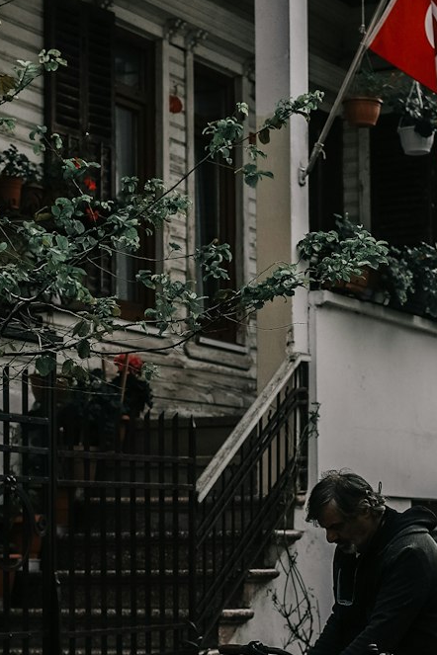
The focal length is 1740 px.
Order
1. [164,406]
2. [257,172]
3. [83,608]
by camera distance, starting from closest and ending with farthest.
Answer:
[257,172], [83,608], [164,406]

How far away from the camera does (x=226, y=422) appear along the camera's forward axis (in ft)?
40.8

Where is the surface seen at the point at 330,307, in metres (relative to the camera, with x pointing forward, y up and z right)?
(12.36, 0.14, 0.80)

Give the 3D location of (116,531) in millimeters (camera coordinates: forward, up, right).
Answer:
(9322, -1094, -551)

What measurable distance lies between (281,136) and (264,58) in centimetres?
55

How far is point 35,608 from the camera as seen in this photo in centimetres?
916

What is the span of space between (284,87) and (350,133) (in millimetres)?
5258

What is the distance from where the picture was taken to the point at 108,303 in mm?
6883

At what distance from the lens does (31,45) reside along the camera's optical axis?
42.4ft

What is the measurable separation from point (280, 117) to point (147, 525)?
262cm

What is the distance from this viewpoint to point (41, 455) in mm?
9086

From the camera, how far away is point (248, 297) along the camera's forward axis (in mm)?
8020

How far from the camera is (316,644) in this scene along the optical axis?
7029 mm

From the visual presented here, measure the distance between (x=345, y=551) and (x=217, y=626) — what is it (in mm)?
3339

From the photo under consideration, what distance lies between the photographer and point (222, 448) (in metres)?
10.6

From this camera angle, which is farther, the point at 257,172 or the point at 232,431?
the point at 232,431

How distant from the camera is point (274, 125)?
807cm

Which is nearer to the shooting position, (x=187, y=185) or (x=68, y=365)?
(x=68, y=365)

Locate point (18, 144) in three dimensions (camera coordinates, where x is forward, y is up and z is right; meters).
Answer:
(12.47, 1.29, -1.41)

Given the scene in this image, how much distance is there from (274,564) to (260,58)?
3.55m

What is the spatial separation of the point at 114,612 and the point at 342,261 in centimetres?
248

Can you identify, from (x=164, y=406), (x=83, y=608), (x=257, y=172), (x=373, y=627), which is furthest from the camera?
(x=164, y=406)

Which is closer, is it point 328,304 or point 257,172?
point 257,172
